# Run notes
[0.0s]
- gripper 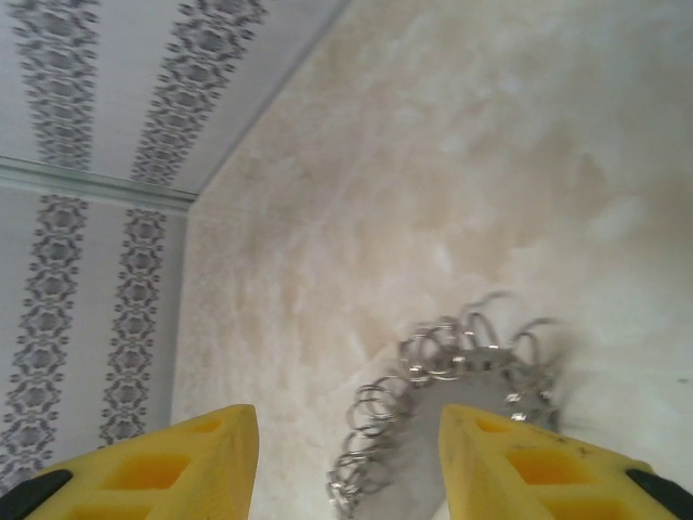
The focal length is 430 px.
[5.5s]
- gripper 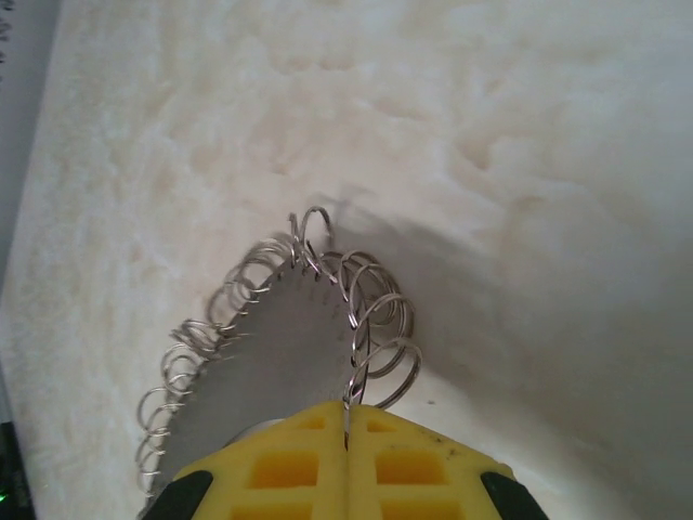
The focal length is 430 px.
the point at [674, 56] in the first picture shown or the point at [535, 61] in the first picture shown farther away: point at [535, 61] in the first picture shown
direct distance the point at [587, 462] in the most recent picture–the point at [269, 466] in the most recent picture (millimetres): 70
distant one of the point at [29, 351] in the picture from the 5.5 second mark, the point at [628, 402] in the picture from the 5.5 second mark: point at [29, 351] in the picture from the 5.5 second mark
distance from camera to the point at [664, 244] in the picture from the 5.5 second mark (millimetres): 87
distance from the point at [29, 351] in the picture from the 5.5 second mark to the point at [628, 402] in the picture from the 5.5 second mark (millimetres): 510
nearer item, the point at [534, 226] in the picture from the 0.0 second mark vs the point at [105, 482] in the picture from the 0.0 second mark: point at [105, 482] in the picture from the 0.0 second mark
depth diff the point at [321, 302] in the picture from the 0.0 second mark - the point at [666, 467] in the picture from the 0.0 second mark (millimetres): 189
